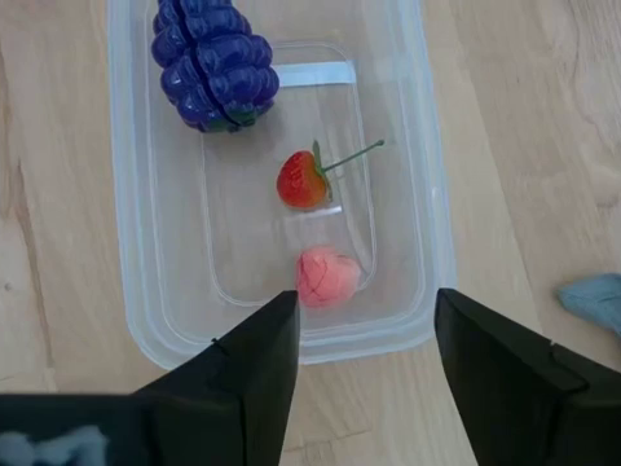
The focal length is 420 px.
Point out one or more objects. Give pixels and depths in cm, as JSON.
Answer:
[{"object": "small red strawberry", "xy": [303, 180], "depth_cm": 19.0}]

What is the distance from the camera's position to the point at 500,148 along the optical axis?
0.696ft

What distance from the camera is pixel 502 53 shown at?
0.218m

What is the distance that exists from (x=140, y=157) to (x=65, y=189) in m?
0.039

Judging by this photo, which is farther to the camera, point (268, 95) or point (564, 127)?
point (564, 127)

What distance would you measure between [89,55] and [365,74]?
14.1cm

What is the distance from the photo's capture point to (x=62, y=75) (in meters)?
0.215

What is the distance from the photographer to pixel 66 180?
208mm

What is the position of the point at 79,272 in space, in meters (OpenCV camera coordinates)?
(-0.110, 0.019, 0.203)

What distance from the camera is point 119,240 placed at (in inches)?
8.08

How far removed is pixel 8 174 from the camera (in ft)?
0.684

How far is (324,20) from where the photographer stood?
21.9 centimetres

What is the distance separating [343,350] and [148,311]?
0.095m

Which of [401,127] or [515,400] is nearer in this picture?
[515,400]

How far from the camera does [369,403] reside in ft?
0.646

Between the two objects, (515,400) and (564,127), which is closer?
(515,400)

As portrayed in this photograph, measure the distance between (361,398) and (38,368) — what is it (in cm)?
15.2

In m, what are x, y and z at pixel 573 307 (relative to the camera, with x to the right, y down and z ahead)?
(0.128, 0.036, 0.197)
